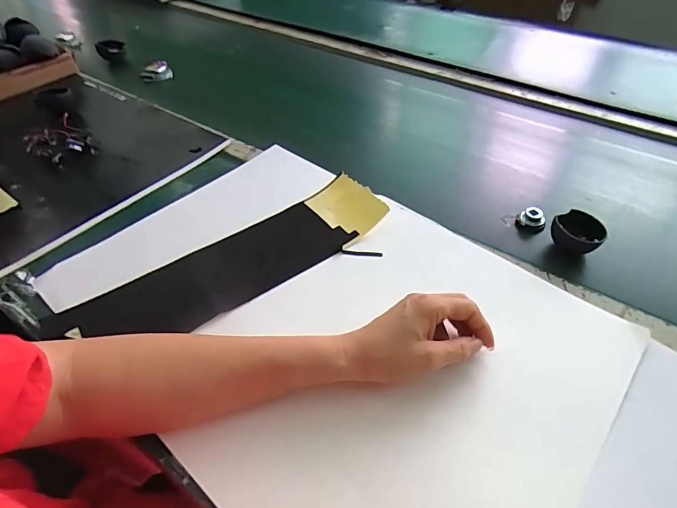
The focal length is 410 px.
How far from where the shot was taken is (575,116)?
0.745m

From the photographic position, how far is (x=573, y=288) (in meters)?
0.450

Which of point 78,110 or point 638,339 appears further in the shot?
point 78,110

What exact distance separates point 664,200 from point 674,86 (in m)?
0.555

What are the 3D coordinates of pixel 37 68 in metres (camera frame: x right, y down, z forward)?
(-0.616, -0.380, 0.887)

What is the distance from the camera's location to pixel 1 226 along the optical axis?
602mm

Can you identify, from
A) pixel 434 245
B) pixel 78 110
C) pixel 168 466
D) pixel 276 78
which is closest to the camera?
pixel 168 466

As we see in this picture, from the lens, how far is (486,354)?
0.387m

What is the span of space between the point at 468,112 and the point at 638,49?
53.9cm

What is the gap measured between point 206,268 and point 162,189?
202mm

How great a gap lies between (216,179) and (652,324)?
585 mm

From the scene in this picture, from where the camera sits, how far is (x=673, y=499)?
301mm

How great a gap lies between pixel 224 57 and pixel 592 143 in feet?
2.604

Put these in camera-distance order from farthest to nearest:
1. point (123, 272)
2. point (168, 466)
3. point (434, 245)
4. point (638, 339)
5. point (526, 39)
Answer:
point (526, 39) → point (123, 272) → point (434, 245) → point (638, 339) → point (168, 466)

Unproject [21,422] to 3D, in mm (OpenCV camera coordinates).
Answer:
(-202, 108, 277)

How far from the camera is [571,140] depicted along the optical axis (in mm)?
675

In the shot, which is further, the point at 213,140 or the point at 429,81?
the point at 429,81

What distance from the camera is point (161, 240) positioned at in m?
0.620

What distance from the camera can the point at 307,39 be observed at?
1104 mm

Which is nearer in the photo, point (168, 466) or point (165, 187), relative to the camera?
point (168, 466)

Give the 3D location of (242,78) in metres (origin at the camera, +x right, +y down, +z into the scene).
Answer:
(-0.216, -0.398, 0.954)

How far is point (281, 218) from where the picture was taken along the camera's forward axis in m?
0.559

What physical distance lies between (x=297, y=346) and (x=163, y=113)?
621mm
